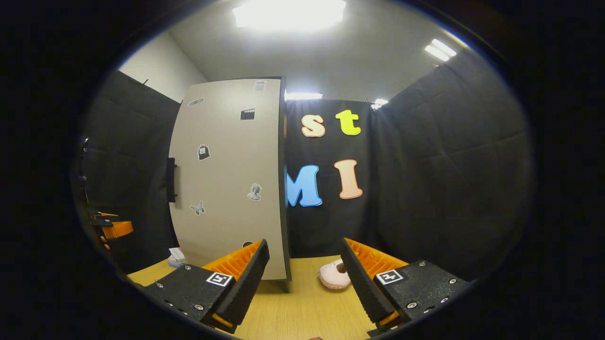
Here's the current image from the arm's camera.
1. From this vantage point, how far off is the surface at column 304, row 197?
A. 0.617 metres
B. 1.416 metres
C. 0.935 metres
C
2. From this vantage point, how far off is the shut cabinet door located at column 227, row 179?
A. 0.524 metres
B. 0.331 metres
B
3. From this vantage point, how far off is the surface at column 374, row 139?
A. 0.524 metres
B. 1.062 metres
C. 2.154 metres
B
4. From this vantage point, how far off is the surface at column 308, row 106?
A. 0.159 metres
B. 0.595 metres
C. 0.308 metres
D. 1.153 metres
D
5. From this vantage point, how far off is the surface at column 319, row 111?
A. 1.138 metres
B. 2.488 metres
A
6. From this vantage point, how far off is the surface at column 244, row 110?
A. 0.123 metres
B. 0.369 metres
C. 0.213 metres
B
